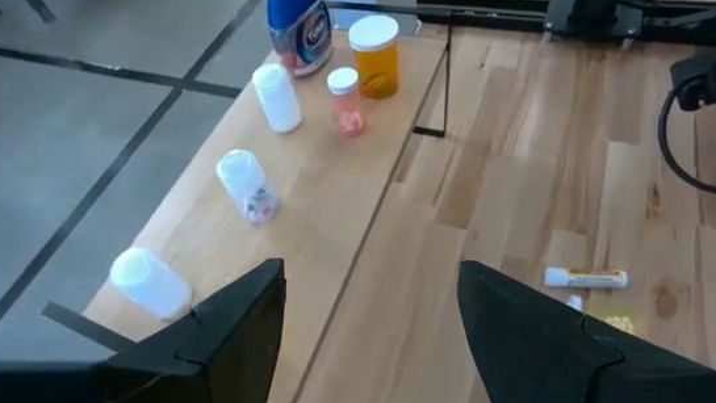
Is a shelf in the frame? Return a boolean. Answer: true
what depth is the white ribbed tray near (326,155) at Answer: This photo doesn't show any white ribbed tray.
